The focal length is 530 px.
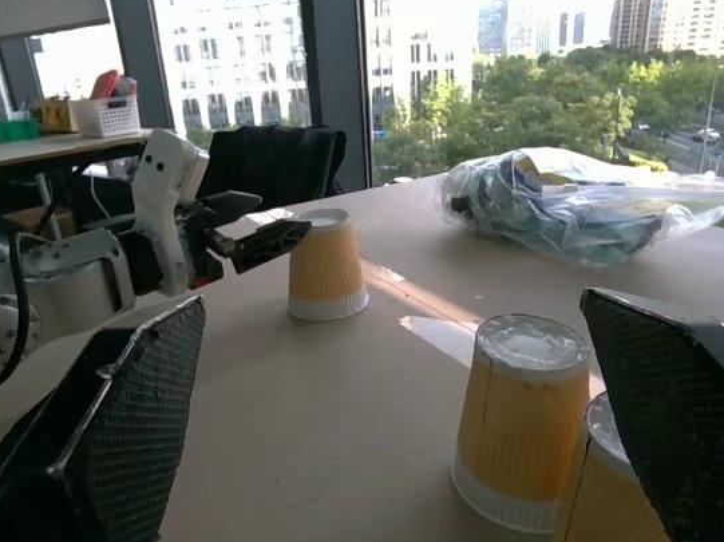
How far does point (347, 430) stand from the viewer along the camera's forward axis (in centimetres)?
33.1

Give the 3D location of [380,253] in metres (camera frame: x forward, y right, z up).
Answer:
(0.598, 0.021, 0.019)

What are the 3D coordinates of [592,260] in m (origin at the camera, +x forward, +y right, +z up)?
(0.530, 0.226, 0.011)

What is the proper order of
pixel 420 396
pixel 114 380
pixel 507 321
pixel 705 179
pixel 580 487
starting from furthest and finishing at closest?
pixel 705 179, pixel 420 396, pixel 507 321, pixel 580 487, pixel 114 380

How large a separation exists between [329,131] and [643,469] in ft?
3.551

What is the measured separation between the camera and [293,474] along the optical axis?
30.0 centimetres

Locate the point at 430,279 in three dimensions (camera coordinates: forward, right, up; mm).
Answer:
(525, 66, -8)

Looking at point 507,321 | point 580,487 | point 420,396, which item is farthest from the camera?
point 420,396

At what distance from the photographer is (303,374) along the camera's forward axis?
1.293 ft

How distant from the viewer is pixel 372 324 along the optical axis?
0.454 metres

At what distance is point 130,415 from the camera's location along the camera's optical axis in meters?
0.069

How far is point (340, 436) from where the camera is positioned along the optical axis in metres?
0.326

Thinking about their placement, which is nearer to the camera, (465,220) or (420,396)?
(420,396)

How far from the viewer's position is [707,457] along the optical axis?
70 millimetres

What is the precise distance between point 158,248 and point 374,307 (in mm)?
207

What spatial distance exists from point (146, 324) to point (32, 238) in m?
0.310

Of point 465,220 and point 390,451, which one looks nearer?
point 390,451

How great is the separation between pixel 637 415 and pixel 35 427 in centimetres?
8.5

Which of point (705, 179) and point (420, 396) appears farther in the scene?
point (705, 179)

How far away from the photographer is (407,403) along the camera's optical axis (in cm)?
35.1

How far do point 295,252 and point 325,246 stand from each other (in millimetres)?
31

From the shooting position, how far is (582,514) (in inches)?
8.02

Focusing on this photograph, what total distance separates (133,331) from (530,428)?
20.8cm
